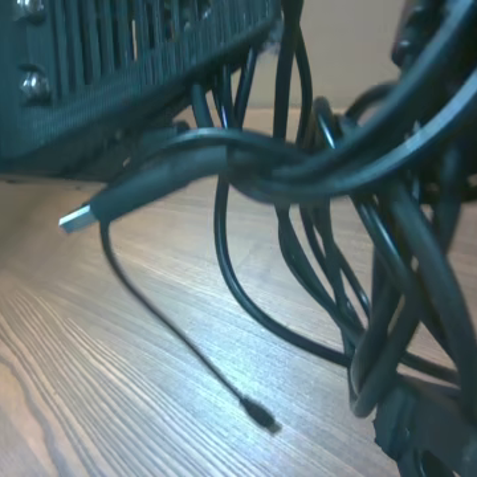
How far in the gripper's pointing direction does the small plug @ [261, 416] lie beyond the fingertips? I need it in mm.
232
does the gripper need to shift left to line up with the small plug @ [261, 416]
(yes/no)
No.
